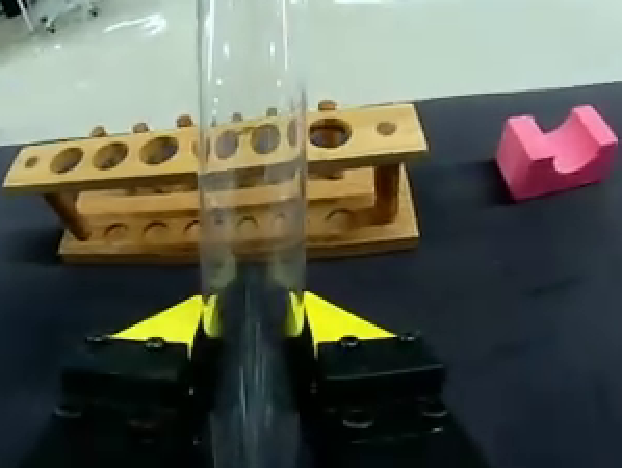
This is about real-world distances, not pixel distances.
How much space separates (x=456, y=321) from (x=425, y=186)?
101 mm

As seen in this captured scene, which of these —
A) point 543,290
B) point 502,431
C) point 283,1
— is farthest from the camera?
point 543,290

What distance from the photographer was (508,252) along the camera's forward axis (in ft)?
0.84

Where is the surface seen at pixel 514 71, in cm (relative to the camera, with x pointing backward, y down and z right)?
(-161.0, -63.0, 87.1)

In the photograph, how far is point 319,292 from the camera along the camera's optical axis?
0.26 metres

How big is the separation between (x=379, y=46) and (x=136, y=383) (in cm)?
195.4

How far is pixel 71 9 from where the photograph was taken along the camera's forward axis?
2479 millimetres

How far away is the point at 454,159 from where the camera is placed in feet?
1.00

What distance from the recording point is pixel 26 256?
0.939ft

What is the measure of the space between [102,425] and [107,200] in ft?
0.85

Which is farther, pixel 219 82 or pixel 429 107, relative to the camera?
pixel 429 107

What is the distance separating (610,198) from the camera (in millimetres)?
265

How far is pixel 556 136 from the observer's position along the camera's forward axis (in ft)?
0.90

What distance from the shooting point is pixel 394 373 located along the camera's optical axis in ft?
0.25

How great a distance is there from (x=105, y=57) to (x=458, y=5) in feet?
6.28

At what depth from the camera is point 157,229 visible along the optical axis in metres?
0.28

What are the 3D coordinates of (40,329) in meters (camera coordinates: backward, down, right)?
(-0.250, 0.073, -0.175)

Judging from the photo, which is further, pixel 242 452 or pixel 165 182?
pixel 165 182

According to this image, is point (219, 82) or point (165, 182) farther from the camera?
point (165, 182)

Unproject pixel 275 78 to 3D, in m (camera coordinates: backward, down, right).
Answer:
(-0.078, -0.029, -0.006)

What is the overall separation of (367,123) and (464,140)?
0.447ft

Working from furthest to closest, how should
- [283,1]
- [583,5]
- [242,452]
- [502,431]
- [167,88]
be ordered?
1. [583,5]
2. [167,88]
3. [502,431]
4. [242,452]
5. [283,1]

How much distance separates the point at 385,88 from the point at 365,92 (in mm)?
87
